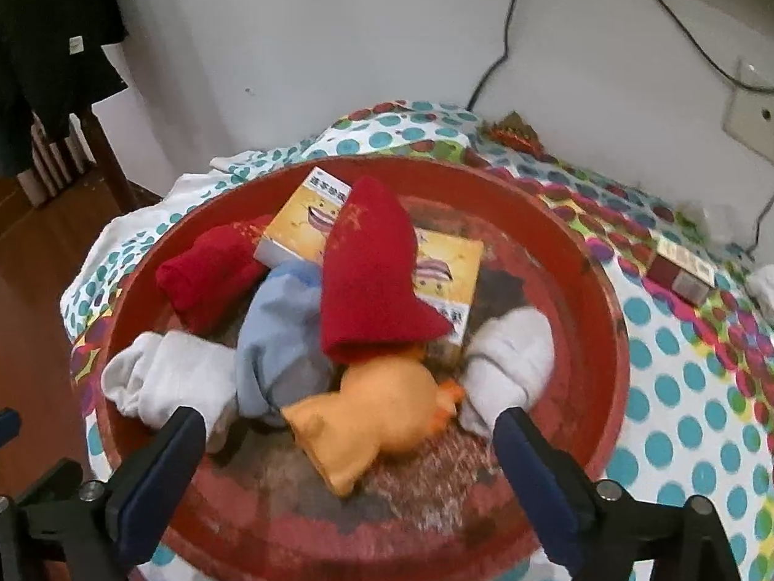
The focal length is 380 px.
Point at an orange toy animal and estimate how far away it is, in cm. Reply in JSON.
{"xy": [389, 403], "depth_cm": 16.1}
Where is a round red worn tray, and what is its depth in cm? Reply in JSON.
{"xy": [434, 522], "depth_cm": 15.8}
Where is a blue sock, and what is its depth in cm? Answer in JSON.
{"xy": [280, 361], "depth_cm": 17.3}
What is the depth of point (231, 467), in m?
0.186
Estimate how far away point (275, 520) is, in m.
0.166
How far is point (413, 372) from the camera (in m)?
0.168
